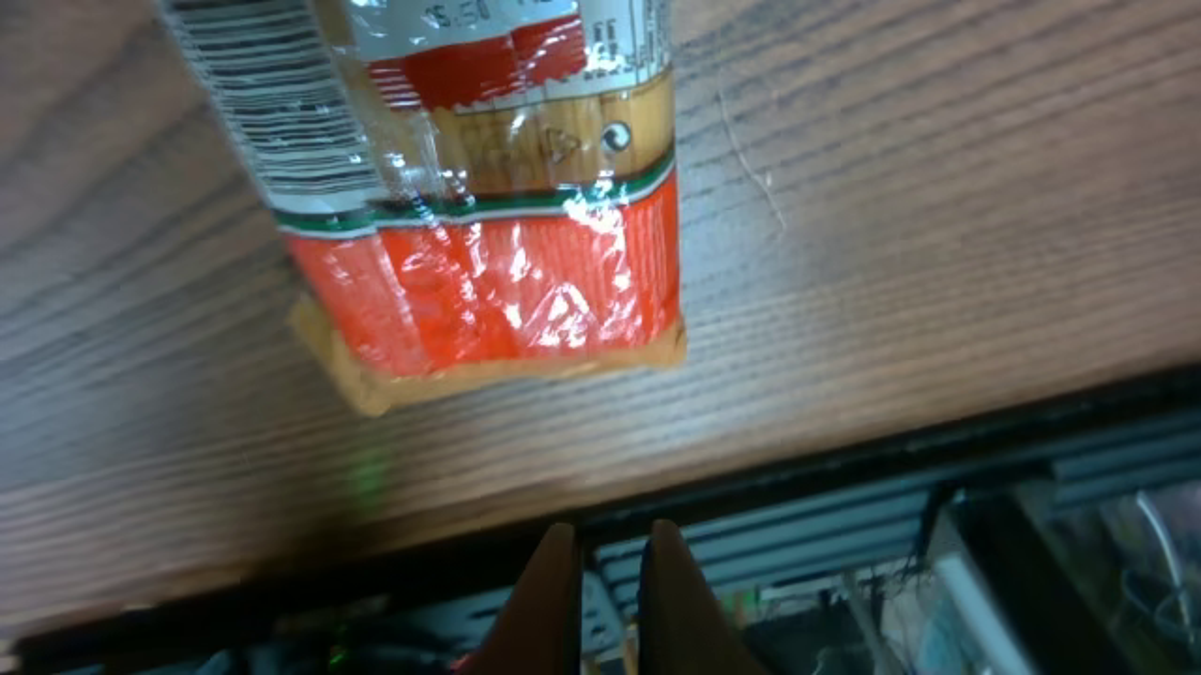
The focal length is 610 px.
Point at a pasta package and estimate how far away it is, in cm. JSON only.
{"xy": [453, 124], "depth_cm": 10.7}
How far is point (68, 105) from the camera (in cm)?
12.0
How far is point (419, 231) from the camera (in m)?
0.122
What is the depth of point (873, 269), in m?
0.175
